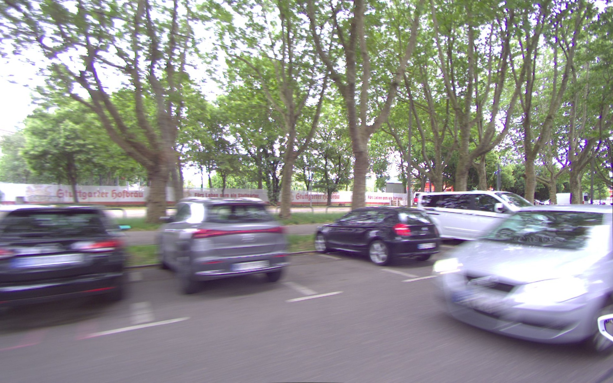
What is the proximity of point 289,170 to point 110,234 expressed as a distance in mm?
15340

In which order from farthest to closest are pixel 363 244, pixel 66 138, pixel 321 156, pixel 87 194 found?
pixel 321 156 > pixel 87 194 > pixel 66 138 > pixel 363 244

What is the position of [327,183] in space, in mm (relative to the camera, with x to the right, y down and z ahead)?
(2616, -1377, 44884)

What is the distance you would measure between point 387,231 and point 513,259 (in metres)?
3.75

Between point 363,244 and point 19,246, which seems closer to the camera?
point 19,246

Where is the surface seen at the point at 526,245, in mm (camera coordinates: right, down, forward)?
(2790, 643, 4035)

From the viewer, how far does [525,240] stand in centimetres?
429

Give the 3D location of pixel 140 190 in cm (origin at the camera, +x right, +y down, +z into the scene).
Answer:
(-1919, -38, 3588)

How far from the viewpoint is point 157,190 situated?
15.6m

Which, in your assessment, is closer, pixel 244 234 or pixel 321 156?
pixel 244 234

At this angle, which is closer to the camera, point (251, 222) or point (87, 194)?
point (251, 222)

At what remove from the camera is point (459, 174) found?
16735 millimetres

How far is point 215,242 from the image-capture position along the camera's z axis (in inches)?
194

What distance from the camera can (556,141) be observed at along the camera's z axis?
144 feet

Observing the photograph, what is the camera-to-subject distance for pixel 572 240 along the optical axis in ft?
12.9

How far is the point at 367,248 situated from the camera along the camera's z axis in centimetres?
798

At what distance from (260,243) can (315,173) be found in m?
47.5

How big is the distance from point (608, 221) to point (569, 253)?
1.65 m

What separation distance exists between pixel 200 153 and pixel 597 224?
3666 cm

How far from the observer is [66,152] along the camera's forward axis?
30.8 metres

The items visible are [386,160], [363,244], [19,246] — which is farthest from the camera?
[386,160]

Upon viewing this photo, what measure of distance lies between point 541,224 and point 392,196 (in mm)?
51100

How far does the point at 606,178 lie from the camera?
162 feet
